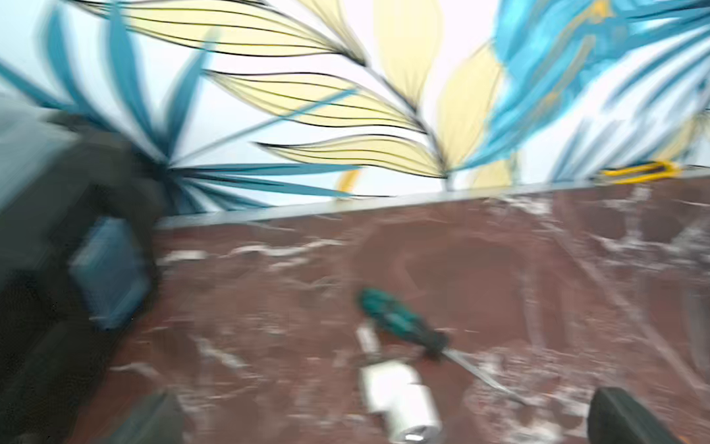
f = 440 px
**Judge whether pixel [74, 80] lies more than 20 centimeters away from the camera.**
Yes

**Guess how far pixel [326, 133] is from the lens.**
About 51.4 centimeters

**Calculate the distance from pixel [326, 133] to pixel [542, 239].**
About 30.0 centimeters

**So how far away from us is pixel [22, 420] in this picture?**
About 31.6 centimeters

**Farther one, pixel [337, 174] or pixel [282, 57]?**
Pixel [337, 174]

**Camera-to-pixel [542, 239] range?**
About 55.7 centimeters

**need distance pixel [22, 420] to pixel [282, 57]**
About 32.9 centimeters

